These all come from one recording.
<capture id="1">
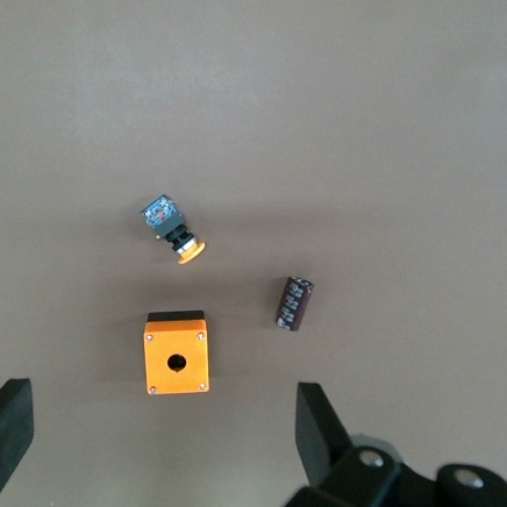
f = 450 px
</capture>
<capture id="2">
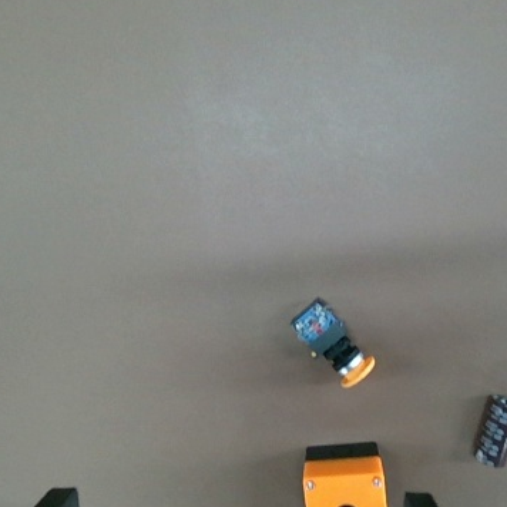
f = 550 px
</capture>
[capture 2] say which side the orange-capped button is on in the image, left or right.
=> Right.
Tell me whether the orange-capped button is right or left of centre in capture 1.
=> Left.
